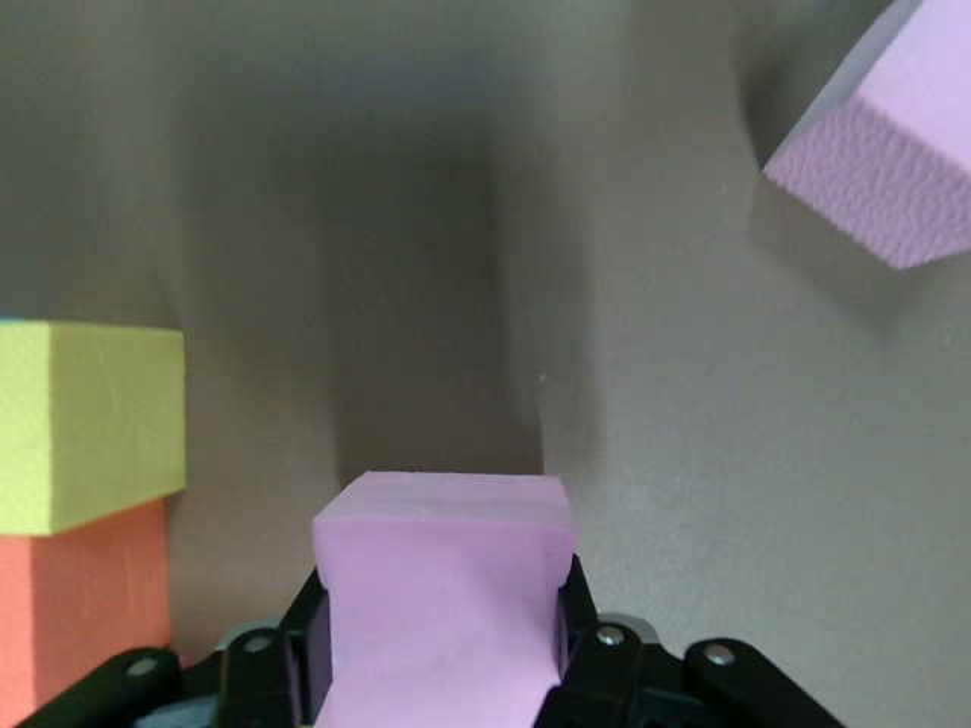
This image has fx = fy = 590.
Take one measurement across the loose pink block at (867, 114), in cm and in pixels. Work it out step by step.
True size ≈ 7.1 cm
Edge pixels: (867, 31), (867, 249)
Apparent size = 249 - 31 = 218 px
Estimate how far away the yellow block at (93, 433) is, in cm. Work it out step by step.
True size ≈ 6.0 cm
Edge pixels: (93, 323), (93, 520)
Apparent size = 520 - 323 = 197 px
Depth = focal length × true size / apparent size = 590 × 6.0 / 197 = 18.0 cm
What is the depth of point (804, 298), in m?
0.208
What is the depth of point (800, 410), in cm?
20.8
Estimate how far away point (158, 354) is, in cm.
20.9
